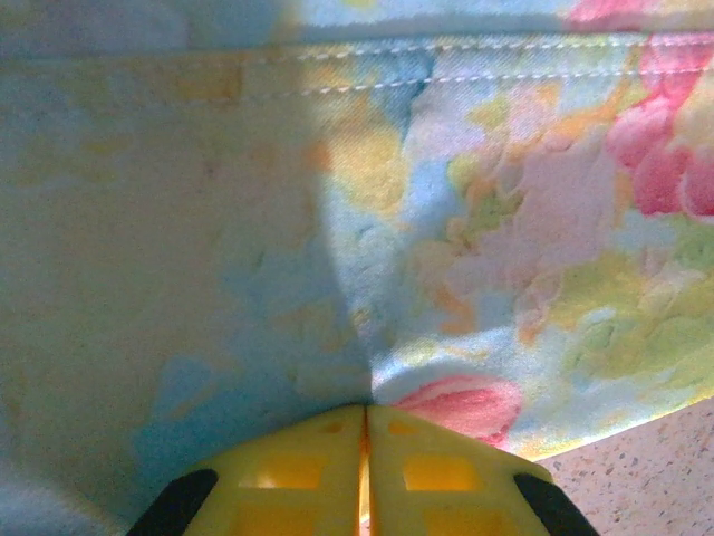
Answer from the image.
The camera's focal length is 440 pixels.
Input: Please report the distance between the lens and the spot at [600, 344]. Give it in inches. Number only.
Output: 3.9
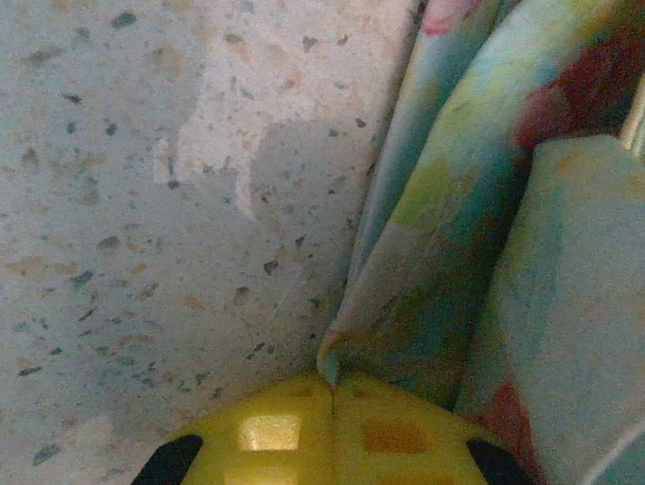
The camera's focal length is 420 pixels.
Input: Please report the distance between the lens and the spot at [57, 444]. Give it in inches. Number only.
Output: 2.8
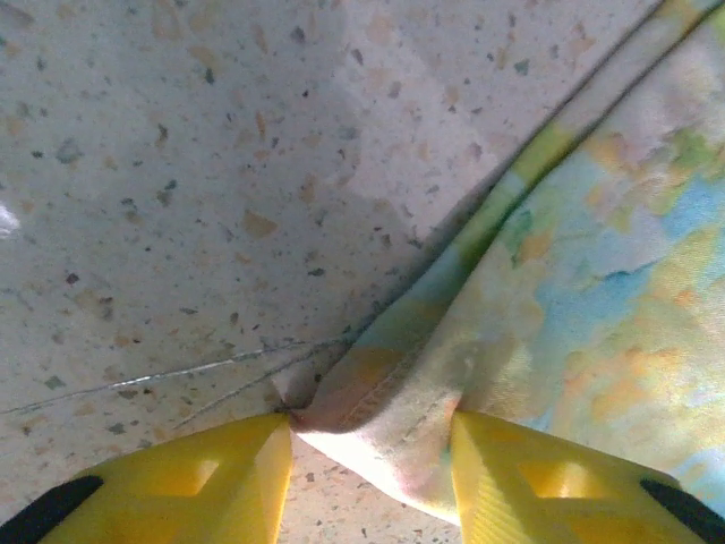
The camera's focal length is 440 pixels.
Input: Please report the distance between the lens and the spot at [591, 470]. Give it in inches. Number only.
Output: 2.6
